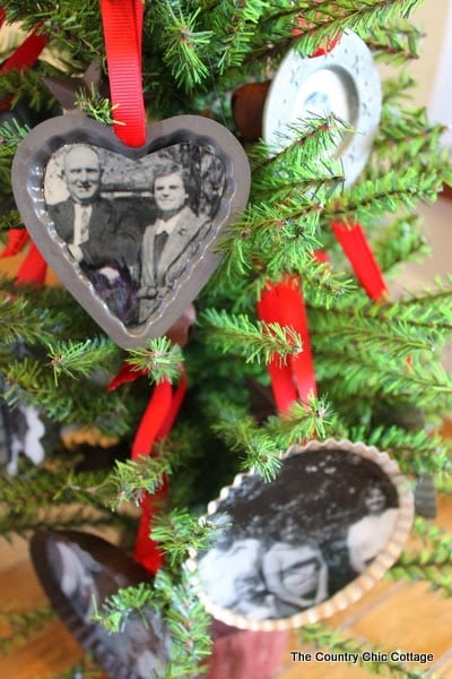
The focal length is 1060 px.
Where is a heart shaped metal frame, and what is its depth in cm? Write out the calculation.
Location: (110, 145)
Endpoints: (12, 177), (220, 233)
Size in the image = √((220 − 12)² + (233 − 177)²) = 215 px
Real size ≈ 8.2 cm
Depth = focal length × real size ÷ size in the image = 1060 × 8.2 ÷ 215 = 40.4 cm
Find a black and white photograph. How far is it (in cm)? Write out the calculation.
Location: (296, 534)
Endpoints: (203, 593), (387, 475)
Size in the image = √((387 − 203)² + (593 − 475)²) = 219 px
Real size ≈ 9.6 cm
Depth = focal length × real size ÷ size in the image = 1060 × 9.6 ÷ 219 = 46.5 cm
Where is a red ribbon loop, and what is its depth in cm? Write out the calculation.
Location: (144, 446)
Endpoints: (144, 371), (148, 568)
Size in the image = √((148 − 144)² + (568 − 371)²) = 197 px
Real size ≈ 8.6 cm
Depth = focal length × real size ÷ size in the image = 1060 × 8.6 ÷ 197 = 46.3 cm
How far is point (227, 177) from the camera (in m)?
0.40
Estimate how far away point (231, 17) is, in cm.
39.6
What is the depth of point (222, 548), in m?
0.45
